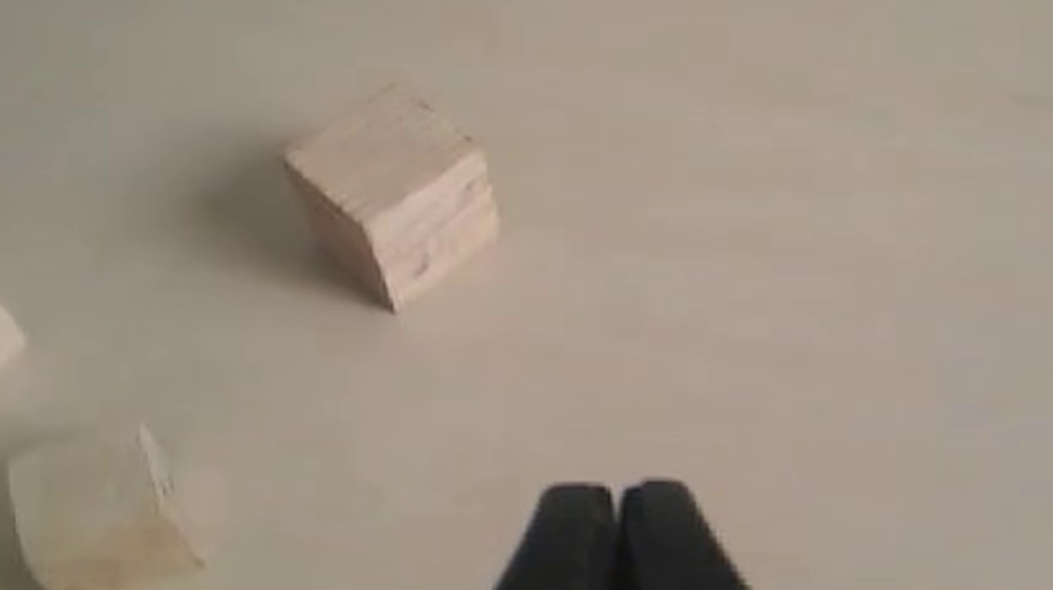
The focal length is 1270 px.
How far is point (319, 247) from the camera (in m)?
0.472
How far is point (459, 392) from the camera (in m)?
0.427
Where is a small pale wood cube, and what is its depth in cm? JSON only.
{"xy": [394, 185], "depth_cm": 42.3}
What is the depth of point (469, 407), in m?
0.422
